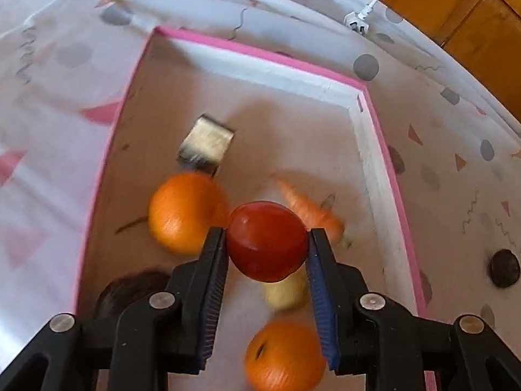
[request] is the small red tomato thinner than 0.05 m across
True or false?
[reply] true
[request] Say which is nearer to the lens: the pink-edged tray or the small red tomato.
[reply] When the pink-edged tray and the small red tomato are compared by distance to the camera, the closer is the small red tomato.
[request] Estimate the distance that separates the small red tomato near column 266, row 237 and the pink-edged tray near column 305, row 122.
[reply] As the crow flies, the small red tomato near column 266, row 237 to the pink-edged tray near column 305, row 122 is 0.168 m.
